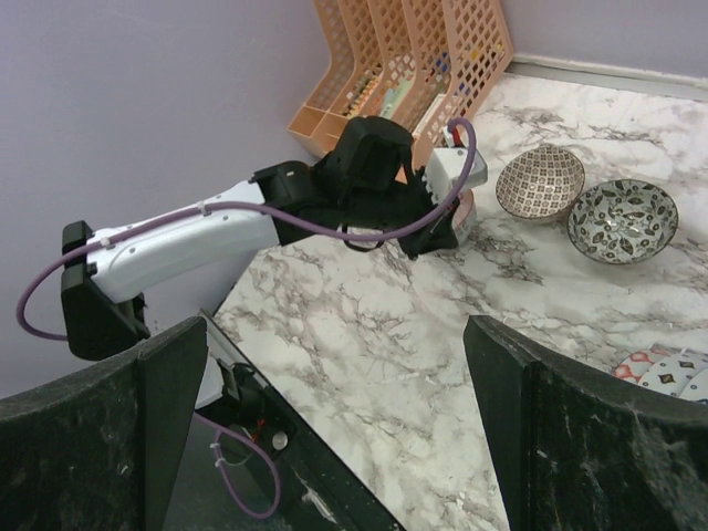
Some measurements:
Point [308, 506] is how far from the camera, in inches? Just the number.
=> 25.6
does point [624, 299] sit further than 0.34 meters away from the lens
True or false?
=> True.
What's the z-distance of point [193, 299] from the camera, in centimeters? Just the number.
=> 93.8
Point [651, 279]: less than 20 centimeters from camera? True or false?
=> False.
